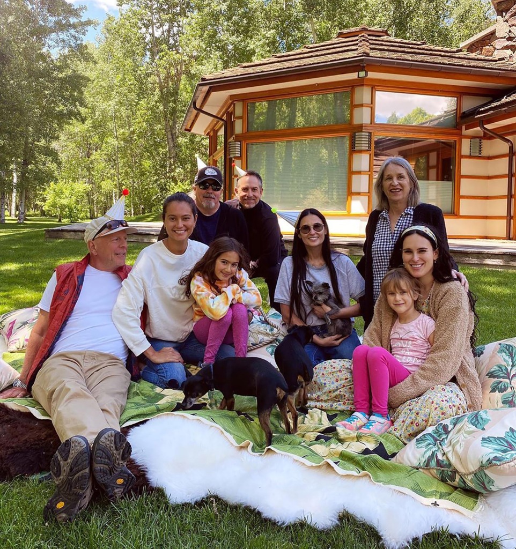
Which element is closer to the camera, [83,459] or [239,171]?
[83,459]

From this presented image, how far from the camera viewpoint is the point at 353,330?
13.9 feet

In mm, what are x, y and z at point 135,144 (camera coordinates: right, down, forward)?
(-8237, -8780, 34094)

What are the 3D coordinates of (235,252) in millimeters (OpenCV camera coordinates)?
(-166, -166, 3758)

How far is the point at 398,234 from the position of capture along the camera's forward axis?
3820mm

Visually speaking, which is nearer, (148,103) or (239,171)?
(239,171)

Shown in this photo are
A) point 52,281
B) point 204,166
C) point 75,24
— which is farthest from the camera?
point 75,24

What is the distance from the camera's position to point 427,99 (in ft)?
40.5

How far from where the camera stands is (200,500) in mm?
2342

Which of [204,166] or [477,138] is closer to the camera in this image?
[204,166]

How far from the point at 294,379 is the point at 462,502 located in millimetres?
1189

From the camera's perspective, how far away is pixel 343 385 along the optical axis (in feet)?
11.3

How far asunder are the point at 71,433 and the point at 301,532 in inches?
47.3

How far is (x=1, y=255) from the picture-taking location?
1105 cm

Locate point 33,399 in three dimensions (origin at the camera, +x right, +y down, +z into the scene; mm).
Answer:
(-1411, 784, 3174)

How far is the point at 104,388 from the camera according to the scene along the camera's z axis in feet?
9.71

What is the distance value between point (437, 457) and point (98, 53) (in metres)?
44.2

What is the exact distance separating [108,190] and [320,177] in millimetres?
30858

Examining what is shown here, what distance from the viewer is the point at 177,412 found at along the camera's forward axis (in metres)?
2.86

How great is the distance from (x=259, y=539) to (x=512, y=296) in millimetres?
6142

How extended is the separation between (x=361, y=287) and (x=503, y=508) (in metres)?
2.20

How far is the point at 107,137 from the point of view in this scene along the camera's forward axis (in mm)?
37250

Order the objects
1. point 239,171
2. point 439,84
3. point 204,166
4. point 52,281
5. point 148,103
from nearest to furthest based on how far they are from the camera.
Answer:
1. point 52,281
2. point 204,166
3. point 239,171
4. point 439,84
5. point 148,103
